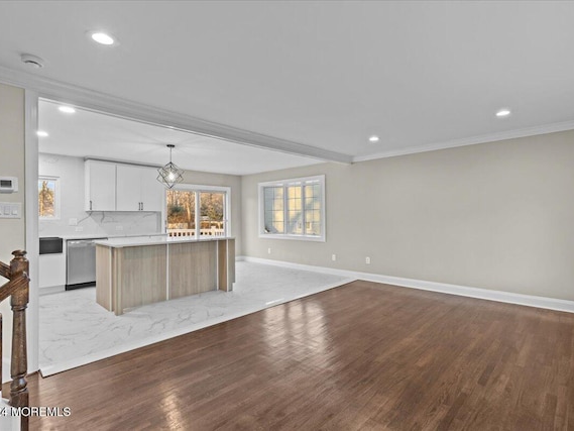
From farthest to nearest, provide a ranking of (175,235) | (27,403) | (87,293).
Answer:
(175,235) > (87,293) > (27,403)

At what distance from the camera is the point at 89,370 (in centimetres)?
260

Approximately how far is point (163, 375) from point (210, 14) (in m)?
2.64

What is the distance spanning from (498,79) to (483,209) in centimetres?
251

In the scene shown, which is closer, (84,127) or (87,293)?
(84,127)

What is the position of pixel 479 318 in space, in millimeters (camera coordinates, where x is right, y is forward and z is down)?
(2399, 3789, 1280)

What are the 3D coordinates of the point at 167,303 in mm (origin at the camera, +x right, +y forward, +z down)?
(-1745, 4565, 1290)

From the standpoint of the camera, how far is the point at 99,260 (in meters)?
4.63

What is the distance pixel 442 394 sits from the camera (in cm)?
222

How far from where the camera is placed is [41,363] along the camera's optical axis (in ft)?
9.03

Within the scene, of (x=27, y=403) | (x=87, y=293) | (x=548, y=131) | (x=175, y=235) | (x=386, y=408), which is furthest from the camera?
(x=175, y=235)

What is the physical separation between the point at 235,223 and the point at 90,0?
711cm

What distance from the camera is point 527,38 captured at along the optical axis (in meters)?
2.09

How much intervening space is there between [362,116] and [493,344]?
9.29 ft

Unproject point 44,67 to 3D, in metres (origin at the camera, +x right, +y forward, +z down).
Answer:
(-1.93, 2.49, -1.18)

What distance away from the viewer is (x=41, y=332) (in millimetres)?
3472

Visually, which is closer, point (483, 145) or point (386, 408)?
point (386, 408)

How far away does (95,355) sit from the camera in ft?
9.36

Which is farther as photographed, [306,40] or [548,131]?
[548,131]

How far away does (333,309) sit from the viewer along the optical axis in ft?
13.8

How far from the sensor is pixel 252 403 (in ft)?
7.04

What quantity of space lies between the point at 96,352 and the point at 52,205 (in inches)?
163

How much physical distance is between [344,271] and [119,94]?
5.02 m
